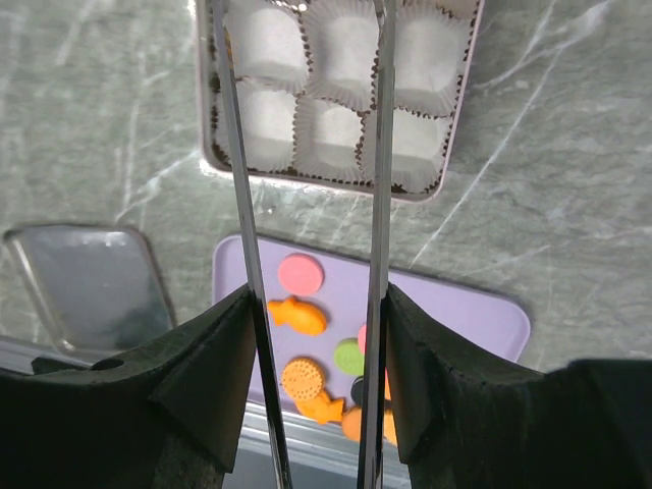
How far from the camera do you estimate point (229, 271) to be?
0.414 m

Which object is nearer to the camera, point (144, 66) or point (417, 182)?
point (417, 182)

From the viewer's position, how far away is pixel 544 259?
1.120ft

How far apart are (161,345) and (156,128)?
12.95 inches

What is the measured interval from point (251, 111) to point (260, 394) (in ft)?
1.089

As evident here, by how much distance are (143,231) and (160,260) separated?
0.035m

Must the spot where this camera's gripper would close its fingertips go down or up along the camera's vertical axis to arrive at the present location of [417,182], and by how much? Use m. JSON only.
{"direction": "up", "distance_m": 0.064}

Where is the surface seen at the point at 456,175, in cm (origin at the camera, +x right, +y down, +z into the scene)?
(10.0, -5.4, 32.6)

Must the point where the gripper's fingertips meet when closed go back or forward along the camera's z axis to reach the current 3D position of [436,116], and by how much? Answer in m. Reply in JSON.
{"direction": "forward", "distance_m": 0.129}

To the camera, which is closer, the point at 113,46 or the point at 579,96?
the point at 579,96

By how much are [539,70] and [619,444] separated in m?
0.313

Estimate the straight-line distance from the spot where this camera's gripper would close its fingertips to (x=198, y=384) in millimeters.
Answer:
71

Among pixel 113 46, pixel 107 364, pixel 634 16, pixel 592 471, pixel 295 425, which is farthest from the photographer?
pixel 295 425

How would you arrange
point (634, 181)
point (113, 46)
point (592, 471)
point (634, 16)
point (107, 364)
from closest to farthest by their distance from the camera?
point (592, 471), point (107, 364), point (634, 16), point (634, 181), point (113, 46)

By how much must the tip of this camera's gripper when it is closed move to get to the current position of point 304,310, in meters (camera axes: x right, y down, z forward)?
(-0.024, 0.049, 0.249)

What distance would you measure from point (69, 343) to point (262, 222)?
1.159ft

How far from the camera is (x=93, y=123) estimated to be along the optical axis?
0.376 metres

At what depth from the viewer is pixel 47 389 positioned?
0.043 metres

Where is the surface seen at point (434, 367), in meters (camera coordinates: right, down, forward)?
(0.019, 0.023, 0.075)

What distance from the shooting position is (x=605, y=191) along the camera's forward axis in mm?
307

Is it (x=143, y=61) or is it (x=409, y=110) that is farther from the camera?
(x=143, y=61)

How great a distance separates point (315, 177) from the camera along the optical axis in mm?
313

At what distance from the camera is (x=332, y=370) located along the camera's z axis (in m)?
0.442

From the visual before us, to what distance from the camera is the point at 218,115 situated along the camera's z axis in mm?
312

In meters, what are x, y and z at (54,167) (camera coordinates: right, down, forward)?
(-0.287, -0.077, 0.408)

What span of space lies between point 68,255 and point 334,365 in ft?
1.077

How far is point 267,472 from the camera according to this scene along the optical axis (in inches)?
21.74
